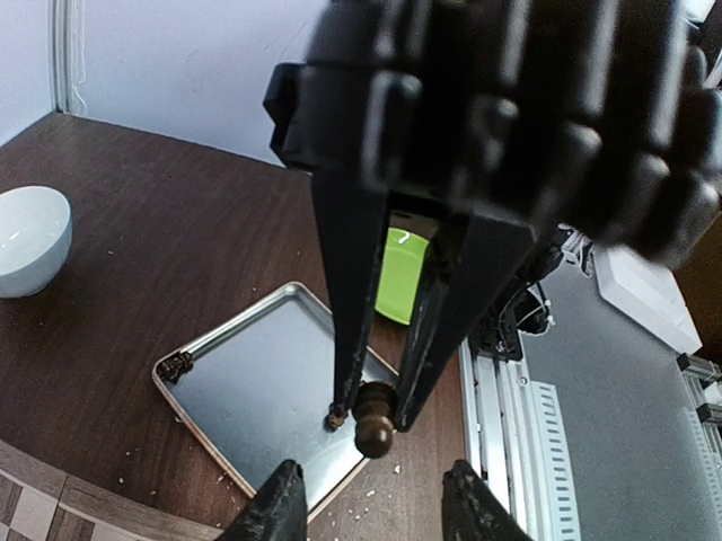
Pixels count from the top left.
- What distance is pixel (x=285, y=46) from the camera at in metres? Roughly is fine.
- approximately 0.46 meters
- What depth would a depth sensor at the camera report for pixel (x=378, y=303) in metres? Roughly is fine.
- approximately 0.40 meters
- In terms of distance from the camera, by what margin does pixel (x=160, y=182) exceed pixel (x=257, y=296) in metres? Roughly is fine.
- approximately 0.06 meters
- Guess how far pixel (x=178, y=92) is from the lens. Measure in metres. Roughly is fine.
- approximately 0.51 meters
